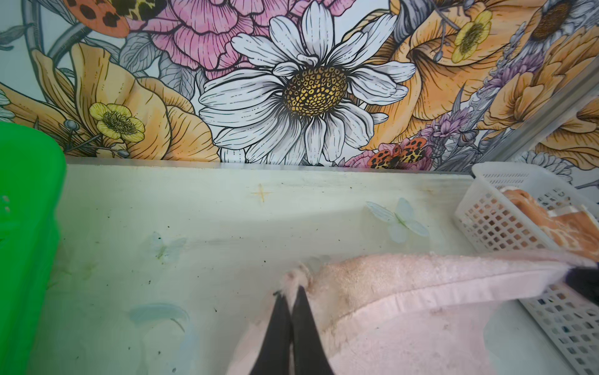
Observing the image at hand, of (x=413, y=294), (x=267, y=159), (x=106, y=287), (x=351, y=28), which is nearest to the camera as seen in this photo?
(x=413, y=294)

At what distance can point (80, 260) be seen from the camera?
0.703 ft

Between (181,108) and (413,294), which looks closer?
(413,294)

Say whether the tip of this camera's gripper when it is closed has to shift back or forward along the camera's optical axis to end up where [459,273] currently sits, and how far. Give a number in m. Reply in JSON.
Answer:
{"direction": "forward", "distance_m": 0.073}

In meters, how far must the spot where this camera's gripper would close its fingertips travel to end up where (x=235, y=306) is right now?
0.16

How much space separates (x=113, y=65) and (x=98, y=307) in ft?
0.81

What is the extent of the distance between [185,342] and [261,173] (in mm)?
231

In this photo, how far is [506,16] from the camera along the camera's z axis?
31.6cm

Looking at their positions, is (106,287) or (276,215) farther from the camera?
(276,215)

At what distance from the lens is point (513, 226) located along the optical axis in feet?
1.01

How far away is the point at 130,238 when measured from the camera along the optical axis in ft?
0.79

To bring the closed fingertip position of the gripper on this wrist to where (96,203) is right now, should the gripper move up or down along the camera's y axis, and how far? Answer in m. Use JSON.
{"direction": "up", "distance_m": 0.024}

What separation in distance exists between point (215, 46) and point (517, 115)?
0.66 m

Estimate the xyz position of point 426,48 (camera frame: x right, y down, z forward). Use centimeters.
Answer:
(20.8, -19.0, 32.3)

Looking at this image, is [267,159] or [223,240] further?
[267,159]

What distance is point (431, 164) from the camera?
54.5 cm

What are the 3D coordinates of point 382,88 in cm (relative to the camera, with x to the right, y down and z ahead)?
(15.4, -14.5, 35.5)

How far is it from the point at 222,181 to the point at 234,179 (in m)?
0.02

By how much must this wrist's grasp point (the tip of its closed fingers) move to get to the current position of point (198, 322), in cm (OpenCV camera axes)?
(-9.1, 8.0, 11.3)

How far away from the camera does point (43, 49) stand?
227mm

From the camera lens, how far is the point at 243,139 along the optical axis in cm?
36.2

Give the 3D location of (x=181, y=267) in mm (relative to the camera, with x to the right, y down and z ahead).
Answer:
(-124, 91, 235)

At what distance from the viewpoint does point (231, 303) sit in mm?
225

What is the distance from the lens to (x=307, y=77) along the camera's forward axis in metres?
0.31

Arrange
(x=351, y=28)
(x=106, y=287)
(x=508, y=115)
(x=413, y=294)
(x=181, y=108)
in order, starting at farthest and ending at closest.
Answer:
(x=508, y=115) > (x=181, y=108) > (x=351, y=28) > (x=106, y=287) > (x=413, y=294)

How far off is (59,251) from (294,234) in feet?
0.84

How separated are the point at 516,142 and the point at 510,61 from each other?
254 mm
